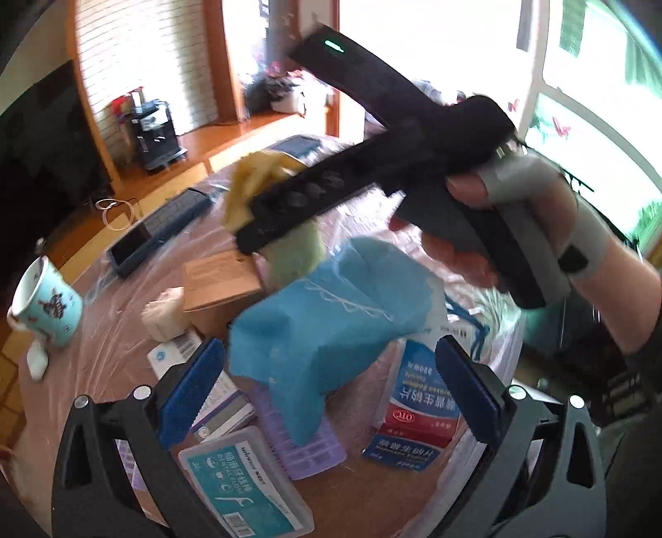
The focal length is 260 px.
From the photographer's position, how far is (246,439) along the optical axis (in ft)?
0.371

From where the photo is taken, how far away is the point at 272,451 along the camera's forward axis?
11.5 cm

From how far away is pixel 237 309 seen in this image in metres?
0.160

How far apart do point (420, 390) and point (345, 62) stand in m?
0.172

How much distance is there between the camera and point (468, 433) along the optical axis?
0.450ft

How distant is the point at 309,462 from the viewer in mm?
109

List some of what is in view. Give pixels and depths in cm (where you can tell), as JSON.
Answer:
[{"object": "red-and-blue medicine packet", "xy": [418, 418], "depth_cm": 11.3}, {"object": "dental floss case", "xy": [244, 484]}, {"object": "cardboard box", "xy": [219, 286], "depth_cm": 15.6}]

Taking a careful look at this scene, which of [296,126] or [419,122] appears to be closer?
[419,122]

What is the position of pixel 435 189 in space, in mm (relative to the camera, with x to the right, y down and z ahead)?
(47, -35, 100)

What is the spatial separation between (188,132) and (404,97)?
5.851ft

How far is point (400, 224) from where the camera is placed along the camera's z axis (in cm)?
13.2

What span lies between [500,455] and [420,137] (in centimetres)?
10.7

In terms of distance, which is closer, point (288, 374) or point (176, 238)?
point (288, 374)

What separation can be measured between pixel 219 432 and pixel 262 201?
0.146 metres

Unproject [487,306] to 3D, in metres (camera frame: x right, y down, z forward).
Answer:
(0.151, 0.036, 0.207)

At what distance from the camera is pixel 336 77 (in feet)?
0.303

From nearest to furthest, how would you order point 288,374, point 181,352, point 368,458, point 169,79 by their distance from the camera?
point 288,374
point 368,458
point 181,352
point 169,79

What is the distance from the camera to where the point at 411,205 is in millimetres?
112
